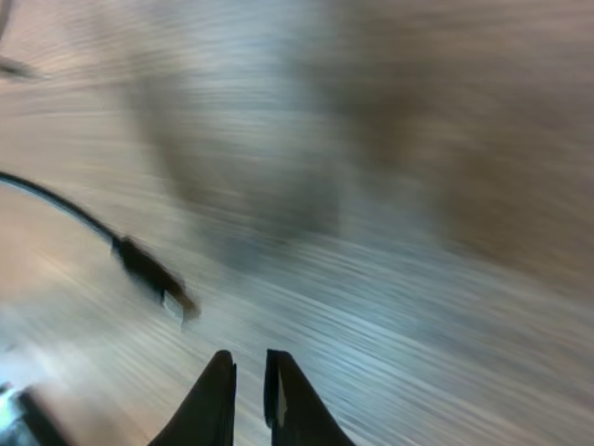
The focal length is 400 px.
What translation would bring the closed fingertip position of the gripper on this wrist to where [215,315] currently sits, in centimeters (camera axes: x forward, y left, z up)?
(8.7, 2.7, -0.8)

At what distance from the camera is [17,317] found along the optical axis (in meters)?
0.412

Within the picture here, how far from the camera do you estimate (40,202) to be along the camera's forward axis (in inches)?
11.34

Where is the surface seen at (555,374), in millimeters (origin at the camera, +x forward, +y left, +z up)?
(103, -61, -36)

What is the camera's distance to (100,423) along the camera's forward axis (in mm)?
317

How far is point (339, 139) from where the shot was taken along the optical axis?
12.2cm

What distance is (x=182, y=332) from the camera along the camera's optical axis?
8.00 inches

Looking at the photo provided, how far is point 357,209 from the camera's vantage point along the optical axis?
0.125 metres

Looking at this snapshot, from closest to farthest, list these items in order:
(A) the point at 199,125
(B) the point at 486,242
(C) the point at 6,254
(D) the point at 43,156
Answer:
(B) the point at 486,242 < (A) the point at 199,125 < (D) the point at 43,156 < (C) the point at 6,254

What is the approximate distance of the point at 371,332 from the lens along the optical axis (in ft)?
0.433

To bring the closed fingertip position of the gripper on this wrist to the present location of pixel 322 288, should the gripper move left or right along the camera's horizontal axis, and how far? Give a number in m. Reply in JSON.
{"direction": "right", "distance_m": 0.019}

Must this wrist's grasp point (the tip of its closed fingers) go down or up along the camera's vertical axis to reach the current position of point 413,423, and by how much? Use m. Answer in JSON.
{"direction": "down", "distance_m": 0.028}

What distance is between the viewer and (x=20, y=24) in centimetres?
23.9

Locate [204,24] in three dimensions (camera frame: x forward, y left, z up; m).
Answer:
(0.144, 0.034, 0.073)

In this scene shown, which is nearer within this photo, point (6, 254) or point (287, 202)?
point (287, 202)

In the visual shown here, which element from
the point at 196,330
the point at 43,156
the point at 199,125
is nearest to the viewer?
the point at 199,125

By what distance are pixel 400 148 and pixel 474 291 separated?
42mm

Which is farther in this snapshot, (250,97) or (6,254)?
(6,254)

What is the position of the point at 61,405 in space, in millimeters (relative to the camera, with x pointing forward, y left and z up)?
(382, 239, -186)

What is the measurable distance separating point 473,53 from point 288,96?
2.15 inches

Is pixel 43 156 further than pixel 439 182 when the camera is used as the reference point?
Yes

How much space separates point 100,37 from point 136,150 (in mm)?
58

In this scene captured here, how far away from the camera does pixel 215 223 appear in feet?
0.545

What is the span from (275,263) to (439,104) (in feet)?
0.256

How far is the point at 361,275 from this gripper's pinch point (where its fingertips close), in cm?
5.0

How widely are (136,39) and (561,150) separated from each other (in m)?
0.163

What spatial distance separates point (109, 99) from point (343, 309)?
0.155 meters
